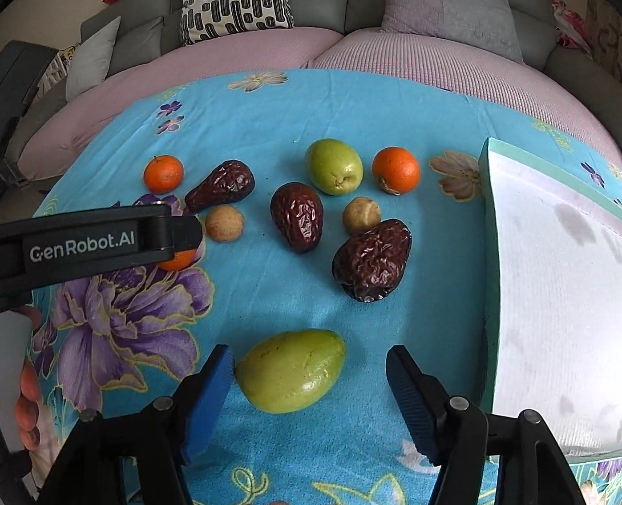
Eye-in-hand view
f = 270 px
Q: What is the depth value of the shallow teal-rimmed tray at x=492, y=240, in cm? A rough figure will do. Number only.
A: 14
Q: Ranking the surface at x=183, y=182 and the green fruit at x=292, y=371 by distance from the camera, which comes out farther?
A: surface at x=183, y=182
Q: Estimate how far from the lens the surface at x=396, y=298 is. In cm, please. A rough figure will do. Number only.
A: 15
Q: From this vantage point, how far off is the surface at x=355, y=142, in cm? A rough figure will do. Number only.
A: 24
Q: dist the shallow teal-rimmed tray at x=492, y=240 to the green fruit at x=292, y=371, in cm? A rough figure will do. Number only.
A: 14
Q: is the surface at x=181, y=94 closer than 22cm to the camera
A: no
